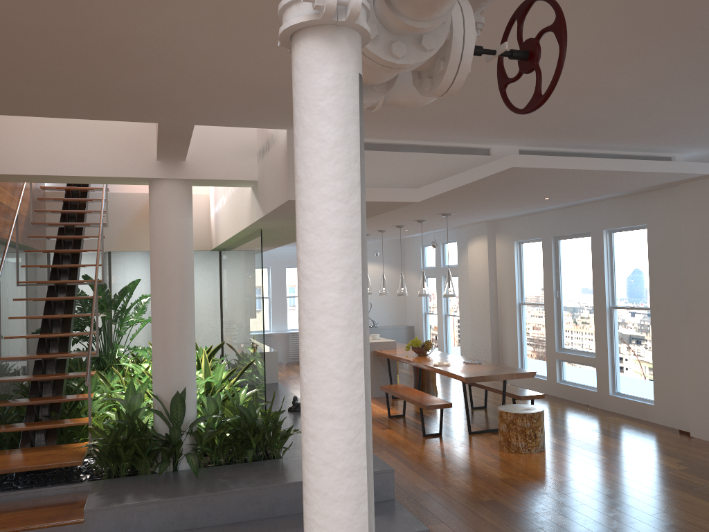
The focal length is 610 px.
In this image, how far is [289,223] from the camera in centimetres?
527

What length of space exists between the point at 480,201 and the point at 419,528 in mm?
3374

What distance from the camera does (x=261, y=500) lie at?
13.8 ft

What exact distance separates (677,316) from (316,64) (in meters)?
7.06

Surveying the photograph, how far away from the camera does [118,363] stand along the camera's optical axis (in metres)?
7.27

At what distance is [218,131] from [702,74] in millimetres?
3297

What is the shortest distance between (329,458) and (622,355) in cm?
776

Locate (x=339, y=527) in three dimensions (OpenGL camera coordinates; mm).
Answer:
(-21, -365, -856)

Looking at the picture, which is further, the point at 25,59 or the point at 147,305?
the point at 147,305

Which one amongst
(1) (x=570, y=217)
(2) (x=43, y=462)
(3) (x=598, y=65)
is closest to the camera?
(3) (x=598, y=65)

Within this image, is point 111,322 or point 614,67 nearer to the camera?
point 614,67

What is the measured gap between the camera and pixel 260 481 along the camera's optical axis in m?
4.31

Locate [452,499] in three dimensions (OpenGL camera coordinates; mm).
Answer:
(777, -1854, -4871)

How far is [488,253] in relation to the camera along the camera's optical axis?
1045 centimetres

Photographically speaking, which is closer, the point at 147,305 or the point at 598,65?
the point at 598,65

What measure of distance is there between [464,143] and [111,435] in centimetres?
331

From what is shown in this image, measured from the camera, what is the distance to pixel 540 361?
9.43 m

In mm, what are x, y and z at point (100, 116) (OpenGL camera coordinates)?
(-1415, 830, -3415)

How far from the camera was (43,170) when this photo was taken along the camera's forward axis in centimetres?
440

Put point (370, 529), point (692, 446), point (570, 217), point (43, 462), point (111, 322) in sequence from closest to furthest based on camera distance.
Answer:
1. point (370, 529)
2. point (43, 462)
3. point (692, 446)
4. point (111, 322)
5. point (570, 217)

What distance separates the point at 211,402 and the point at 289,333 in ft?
29.3

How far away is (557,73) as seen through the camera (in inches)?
51.8

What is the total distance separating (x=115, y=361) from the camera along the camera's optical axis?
7.27 meters
